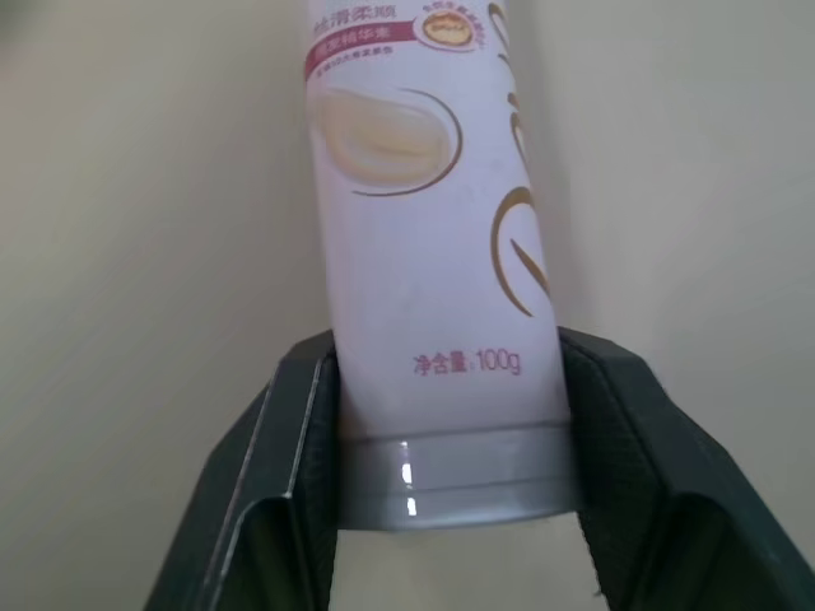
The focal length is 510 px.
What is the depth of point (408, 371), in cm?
7.4
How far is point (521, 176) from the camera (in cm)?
9.1
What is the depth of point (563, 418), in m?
0.077
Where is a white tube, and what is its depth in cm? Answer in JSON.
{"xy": [456, 410], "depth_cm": 7.2}
